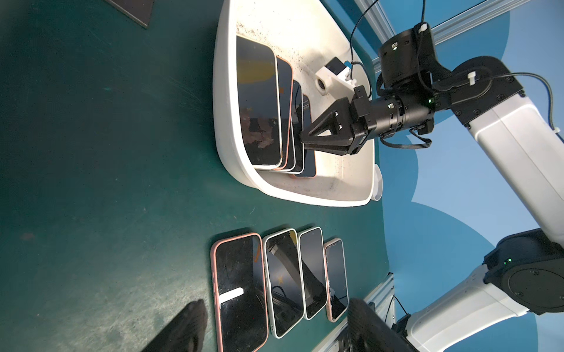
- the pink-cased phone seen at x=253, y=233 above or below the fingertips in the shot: above
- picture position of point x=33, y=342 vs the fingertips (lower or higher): lower
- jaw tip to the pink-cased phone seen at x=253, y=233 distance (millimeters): 181
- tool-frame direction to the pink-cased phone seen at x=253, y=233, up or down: down
